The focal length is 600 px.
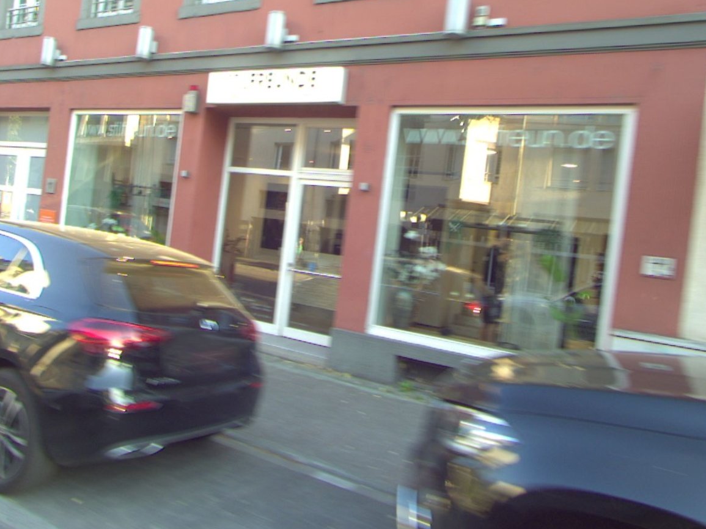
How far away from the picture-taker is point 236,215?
1367cm

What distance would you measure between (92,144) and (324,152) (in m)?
3.98

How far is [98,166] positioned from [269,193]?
387 centimetres

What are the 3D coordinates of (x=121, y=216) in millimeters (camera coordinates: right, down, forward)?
(-4200, -833, 10592)

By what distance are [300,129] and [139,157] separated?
3591mm

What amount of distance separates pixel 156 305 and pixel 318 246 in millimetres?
9201

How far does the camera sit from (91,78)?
9231 mm

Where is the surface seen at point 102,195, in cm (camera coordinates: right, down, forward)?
(-450, -119, 1050)

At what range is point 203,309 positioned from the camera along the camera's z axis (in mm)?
3625

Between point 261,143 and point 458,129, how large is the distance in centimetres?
416

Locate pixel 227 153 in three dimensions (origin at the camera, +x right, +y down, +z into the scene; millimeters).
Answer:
(-1848, -1564, 8625)

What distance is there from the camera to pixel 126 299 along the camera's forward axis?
3417 mm

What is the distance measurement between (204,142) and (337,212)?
4709mm

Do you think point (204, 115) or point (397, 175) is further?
point (204, 115)

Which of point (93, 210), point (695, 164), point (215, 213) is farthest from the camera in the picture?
point (93, 210)

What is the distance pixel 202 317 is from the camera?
357cm

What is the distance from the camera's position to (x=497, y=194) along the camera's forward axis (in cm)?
1157

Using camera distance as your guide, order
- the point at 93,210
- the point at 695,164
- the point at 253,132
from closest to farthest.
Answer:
1. the point at 695,164
2. the point at 253,132
3. the point at 93,210

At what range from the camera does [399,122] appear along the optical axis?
6.91 metres

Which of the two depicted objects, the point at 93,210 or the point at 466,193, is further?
the point at 466,193

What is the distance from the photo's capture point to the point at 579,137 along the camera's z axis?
247 inches

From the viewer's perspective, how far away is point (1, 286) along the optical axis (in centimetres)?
395

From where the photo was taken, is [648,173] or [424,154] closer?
[648,173]
